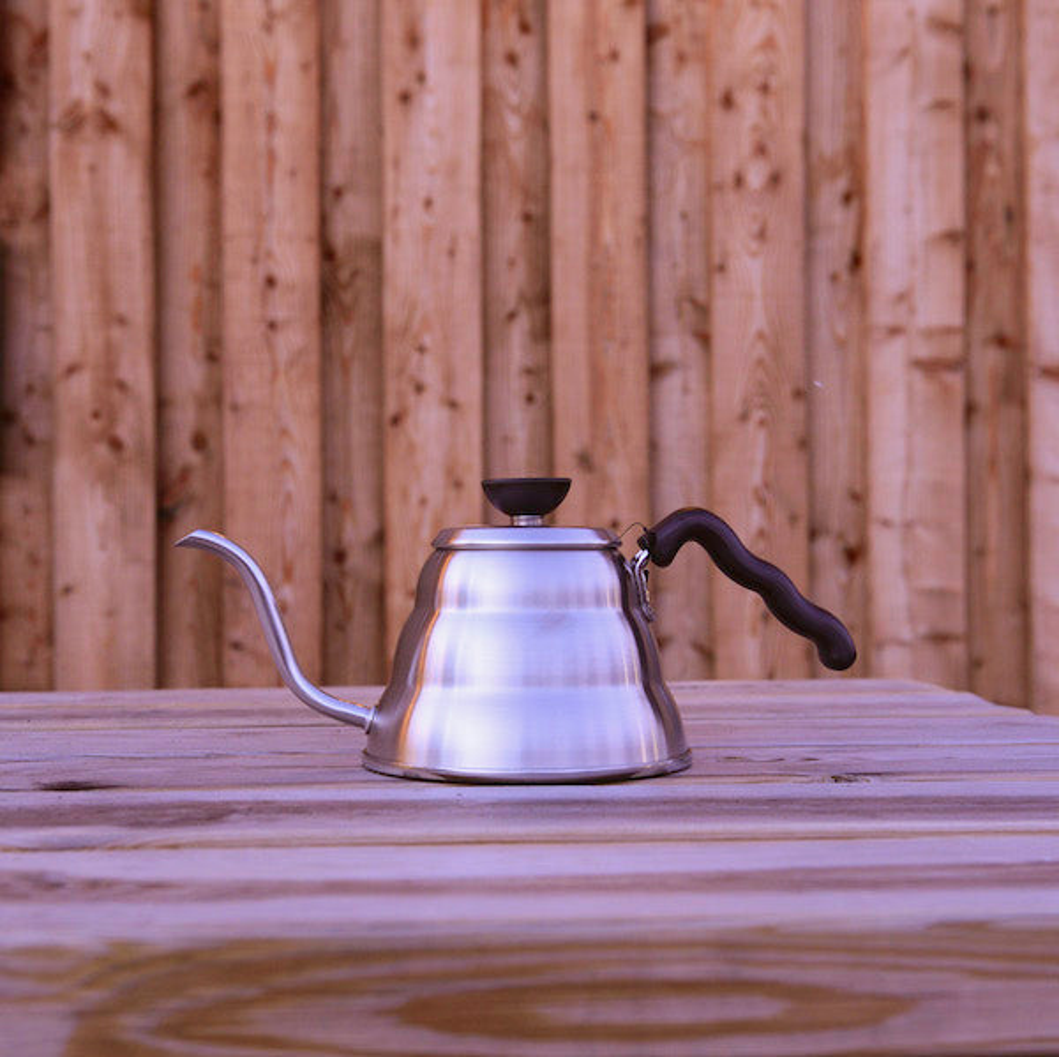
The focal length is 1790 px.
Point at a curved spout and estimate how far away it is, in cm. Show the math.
Position in the image: (276, 629)
Opposite edges: (203, 530), (357, 726)
Size in pixels = √((357 - 203)² + (726 - 530)²) = 249 px
Physical size ≈ 11.1 cm
Depth = focal length × physical size / size in pixels = 1790 × 11.1 / 249 = 79.8 cm
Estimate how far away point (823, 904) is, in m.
0.609
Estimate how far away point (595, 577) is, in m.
0.783
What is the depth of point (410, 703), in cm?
77.4
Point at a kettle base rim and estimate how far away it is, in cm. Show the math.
Position in the image: (532, 773)
Opposite edges: (369, 770), (690, 763)
Size in pixels = √((690 - 369)² + (770 - 763)²) = 321 px
Physical size ≈ 13.5 cm
Depth = focal length × physical size / size in pixels = 1790 × 13.5 / 321 = 75.3 cm
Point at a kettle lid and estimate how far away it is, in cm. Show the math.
Position in the image: (525, 519)
Opposite edges: (438, 533), (613, 533)
Size in pixels = 613 - 438 = 175 px
Physical size ≈ 7.7 cm
Depth = focal length × physical size / size in pixels = 1790 × 7.7 / 175 = 78.8 cm
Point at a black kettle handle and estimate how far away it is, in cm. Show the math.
Position in the image: (752, 579)
Opposite edges: (664, 517), (855, 652)
Size in pixels = √((855 - 664)² + (652 - 517)²) = 234 px
Physical size ≈ 10.5 cm
Depth = focal length × physical size / size in pixels = 1790 × 10.5 / 234 = 80.3 cm
